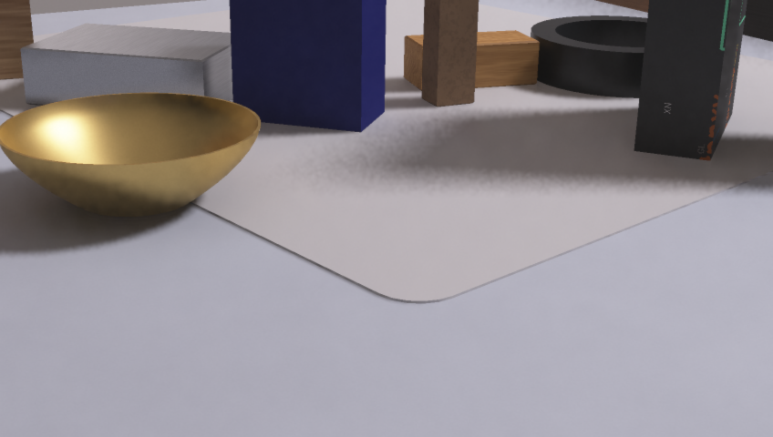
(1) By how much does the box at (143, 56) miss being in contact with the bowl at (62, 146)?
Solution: 6.0 centimeters
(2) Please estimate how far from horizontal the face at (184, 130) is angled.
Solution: 47°
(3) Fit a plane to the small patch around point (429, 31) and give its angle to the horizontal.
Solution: 90°
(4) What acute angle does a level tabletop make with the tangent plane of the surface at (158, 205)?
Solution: 39°
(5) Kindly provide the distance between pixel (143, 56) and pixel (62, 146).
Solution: 9.8 centimeters
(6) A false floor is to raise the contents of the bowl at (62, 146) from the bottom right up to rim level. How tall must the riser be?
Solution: 2.6 centimeters
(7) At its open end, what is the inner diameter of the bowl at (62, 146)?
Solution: 9.4 centimeters
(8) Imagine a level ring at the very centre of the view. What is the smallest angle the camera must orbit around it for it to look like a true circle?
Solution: 69°
